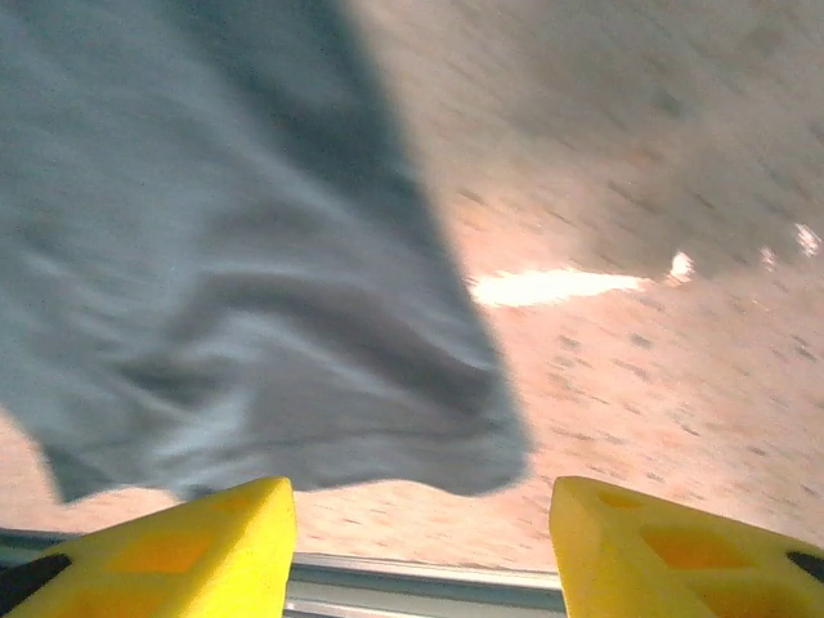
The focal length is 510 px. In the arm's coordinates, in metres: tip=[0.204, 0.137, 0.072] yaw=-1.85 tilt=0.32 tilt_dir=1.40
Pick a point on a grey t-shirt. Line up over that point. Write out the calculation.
Grey t-shirt: at (236, 305)
Spot straight below the gripper: (485, 338)
Gap right in the image: about -0.084 m
Gap up in the image: about -0.002 m
Image right, in the arm's axes = (cos(yaw), sin(yaw)) = (cos(-1.85), sin(-1.85)) = (-0.276, -0.961)
Image up, in the arm's axes = (-sin(yaw), cos(yaw)) = (0.961, -0.276)
Move = gap right * image right + gap up * image up = -0.084 * (-0.276, -0.961) + (-0.002) * (0.961, -0.276) = (0.021, 0.081) m
Goal = tip + move = (0.204, 0.137) + (0.021, 0.081) = (0.225, 0.218) m
Length of the move = sqrt(0.021^2 + 0.081^2) = 0.084 m
Lined up already (within 0.02 m)? 0.084 >= 0.02, so no
